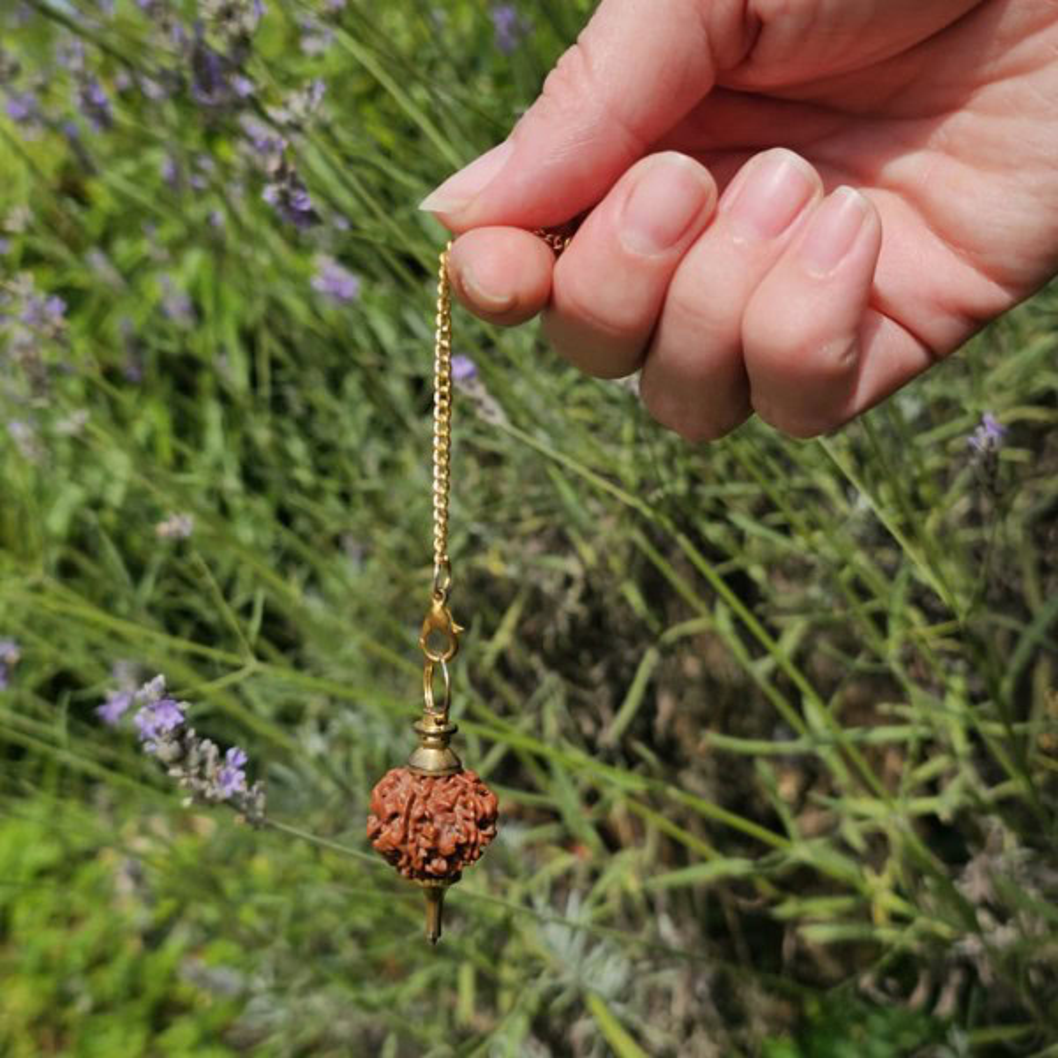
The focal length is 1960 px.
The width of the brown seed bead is 0.8 inches.
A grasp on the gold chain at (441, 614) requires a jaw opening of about 0.1 inches.
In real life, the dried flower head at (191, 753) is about 1.4 inches long.
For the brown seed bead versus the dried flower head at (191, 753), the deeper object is the dried flower head.
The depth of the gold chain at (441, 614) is 12.1 inches.
